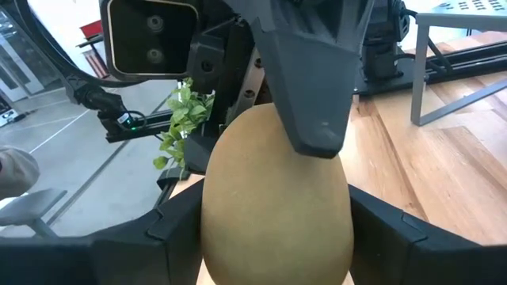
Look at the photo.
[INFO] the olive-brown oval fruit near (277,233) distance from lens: 0.070 meters
